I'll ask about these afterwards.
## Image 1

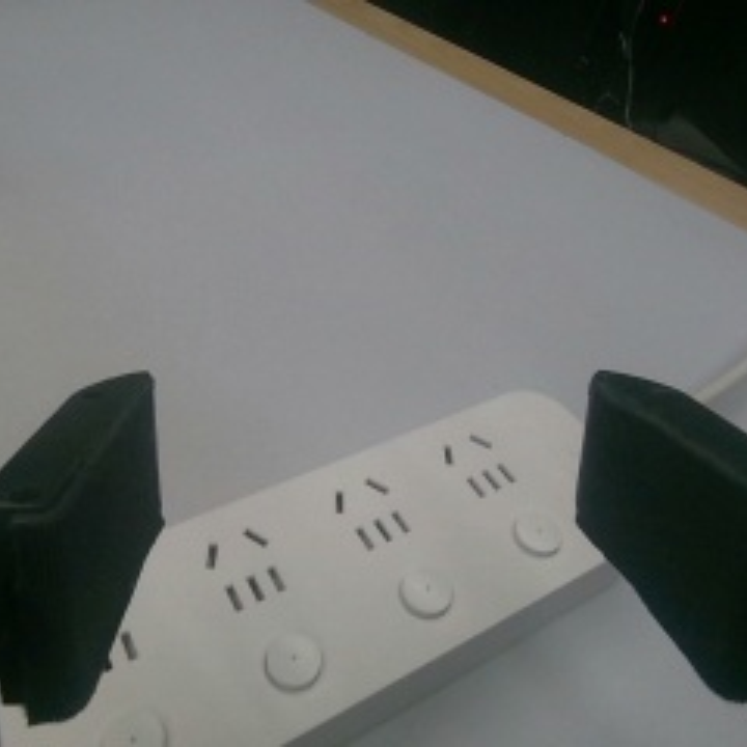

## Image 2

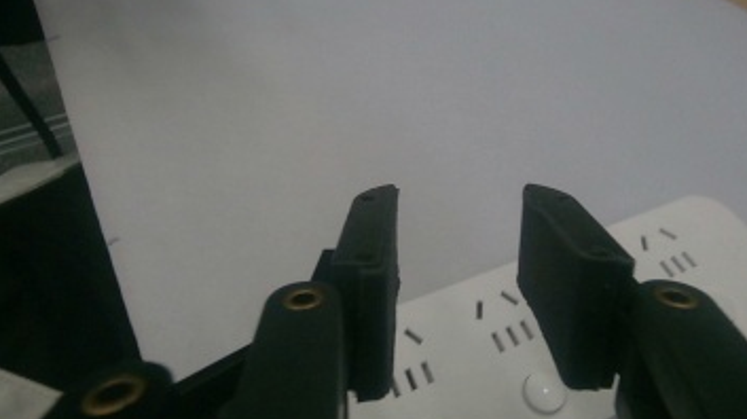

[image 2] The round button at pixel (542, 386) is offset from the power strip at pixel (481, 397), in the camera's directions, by 2 centimetres to the right, 0 centimetres up and 0 centimetres forward.
